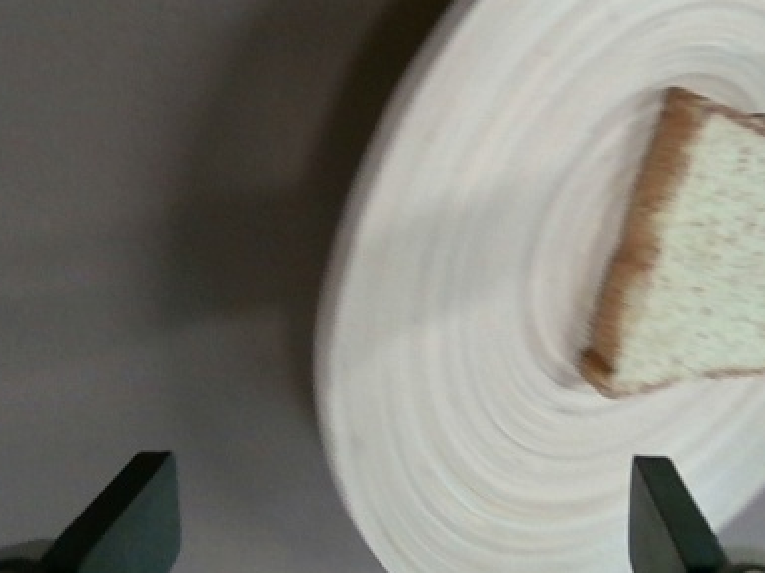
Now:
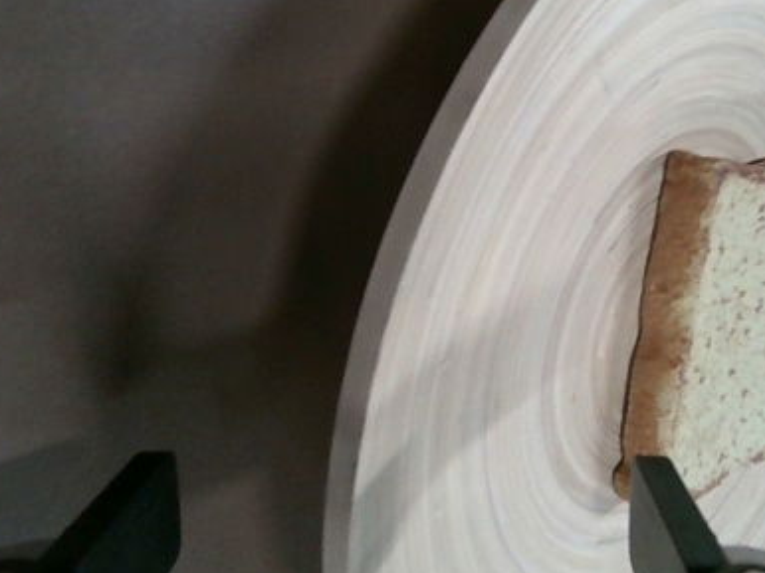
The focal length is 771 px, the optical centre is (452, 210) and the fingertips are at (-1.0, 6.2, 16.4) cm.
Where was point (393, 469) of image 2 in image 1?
[376, 298]
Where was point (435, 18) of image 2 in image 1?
out of view
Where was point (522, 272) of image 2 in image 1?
[516, 156]
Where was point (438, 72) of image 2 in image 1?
out of view
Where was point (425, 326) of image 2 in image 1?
[419, 177]
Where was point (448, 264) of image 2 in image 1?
[445, 128]
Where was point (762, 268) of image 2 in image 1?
[738, 204]
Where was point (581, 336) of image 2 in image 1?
[565, 227]
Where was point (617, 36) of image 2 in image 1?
out of view
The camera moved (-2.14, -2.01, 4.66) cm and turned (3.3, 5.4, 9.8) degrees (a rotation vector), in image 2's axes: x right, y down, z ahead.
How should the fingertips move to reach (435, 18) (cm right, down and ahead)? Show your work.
In image 1: out of view, so can't triangulate
Depth ≈ 18.5 cm
Right of the camera = (x - centre x) · depth / focal length = (435 - 452) · 18.5 / 771 = -0.4 cm
Down from the camera = (y - centre y) · depth / focal length = (18 - 210) · 18.5 / 771 = -4.6 cm
Offset = (right, down, depth) - fingertips = (-0.4, -4.6, 18.5) - (-1.0, 6.2, 16.4) = (0.6, -10.8, 2.1) cm
Between the fingers? no
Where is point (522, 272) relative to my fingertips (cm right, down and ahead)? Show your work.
In image 1: (516, 156)
Lens distortion: small
Without the rotation = (516, 156) rotated by (-3.3, -5.4, -9.8) degrees = (437, 197)
Parallax in x = 437 - 522 = -85 px
Pixels from centre = 437 - 452 = -15 px
Depth = (focal length · move right - pixels from centre · move ahead) / parallax = (771 · (-2.14) - (-15) · 4.66) / (-85) = (-1649.94 - (-69.9)) / (-85) = -1580.04 / (-85) = 18.6 cm
Right of the camera = (x - centre x) · depth / focal length = (522 - 452) · 18.6 / 771 = 1.7 cm
Down from the camera = (y - centre y) · depth / focal length = (272 - 210) · 18.6 / 771 = 1.5 cm
Offset = (right, down, depth) - fingertips = (1.7, 1.5, 18.6) - (-1.0, 6.2, 16.4) = (2.7, -4.7, 2.2) cm
Between the fingers? no
